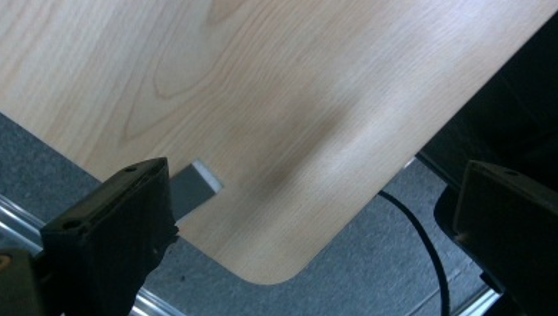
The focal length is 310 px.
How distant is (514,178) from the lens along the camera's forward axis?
3.09 inches

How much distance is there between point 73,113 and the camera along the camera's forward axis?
0.498 feet

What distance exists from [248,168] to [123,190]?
3.56 inches

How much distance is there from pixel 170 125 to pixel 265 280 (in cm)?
10.3

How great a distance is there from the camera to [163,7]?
141 millimetres

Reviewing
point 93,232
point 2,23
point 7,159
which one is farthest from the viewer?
point 7,159

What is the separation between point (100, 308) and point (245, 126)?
0.10 meters

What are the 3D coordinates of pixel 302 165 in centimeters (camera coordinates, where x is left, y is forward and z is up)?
(-1.2, 16.2, -0.4)

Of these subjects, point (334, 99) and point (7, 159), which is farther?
point (7, 159)

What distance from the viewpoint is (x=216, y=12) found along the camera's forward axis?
0.14m

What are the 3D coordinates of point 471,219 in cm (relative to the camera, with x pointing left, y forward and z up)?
(-5.6, 8.9, -1.8)

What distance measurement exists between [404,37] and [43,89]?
0.17 m

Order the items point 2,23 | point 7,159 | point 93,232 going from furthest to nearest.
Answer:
point 7,159 > point 2,23 > point 93,232

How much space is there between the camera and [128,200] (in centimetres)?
7.3

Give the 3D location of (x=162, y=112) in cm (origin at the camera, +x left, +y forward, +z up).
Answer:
(5.7, 15.3, 2.2)

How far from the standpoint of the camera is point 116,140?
156 mm

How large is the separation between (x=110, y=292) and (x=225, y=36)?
11.6 centimetres

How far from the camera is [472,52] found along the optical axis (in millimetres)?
150

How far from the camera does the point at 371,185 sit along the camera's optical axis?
0.17 m

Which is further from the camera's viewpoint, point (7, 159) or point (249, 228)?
point (7, 159)

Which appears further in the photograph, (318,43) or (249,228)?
(249,228)

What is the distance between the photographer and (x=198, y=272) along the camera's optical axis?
2.662ft

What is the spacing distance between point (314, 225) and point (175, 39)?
0.385ft
